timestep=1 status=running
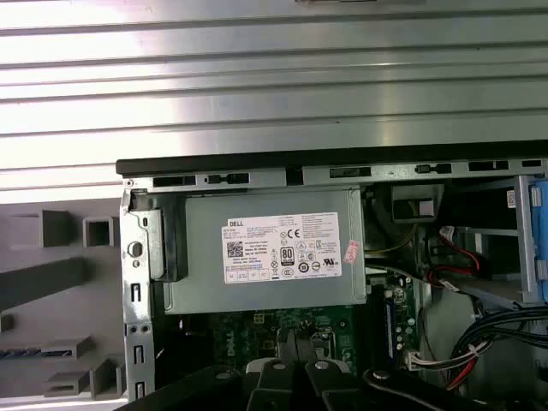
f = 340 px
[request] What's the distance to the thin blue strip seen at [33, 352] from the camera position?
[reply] 354 mm.
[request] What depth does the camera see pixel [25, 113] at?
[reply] 380 mm.
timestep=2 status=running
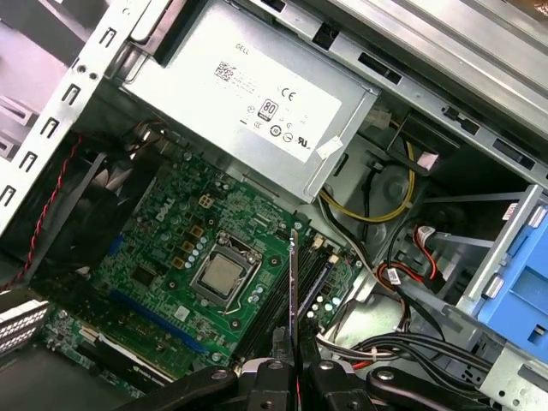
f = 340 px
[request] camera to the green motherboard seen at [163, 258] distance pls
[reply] 342 mm.
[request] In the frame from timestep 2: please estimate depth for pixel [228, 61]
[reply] 201 mm.
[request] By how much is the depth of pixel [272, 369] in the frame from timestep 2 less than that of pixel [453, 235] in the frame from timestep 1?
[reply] 190 mm.
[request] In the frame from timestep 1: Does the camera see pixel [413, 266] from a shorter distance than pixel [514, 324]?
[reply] No.
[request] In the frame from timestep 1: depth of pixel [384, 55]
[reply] 390 mm.
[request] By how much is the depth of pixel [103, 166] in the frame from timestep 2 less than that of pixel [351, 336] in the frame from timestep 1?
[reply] 156 mm.
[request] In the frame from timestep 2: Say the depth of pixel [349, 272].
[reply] 342 mm.
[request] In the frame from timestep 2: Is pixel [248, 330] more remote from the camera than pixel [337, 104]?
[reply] Yes.
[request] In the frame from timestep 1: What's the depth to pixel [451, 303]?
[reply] 375 mm.
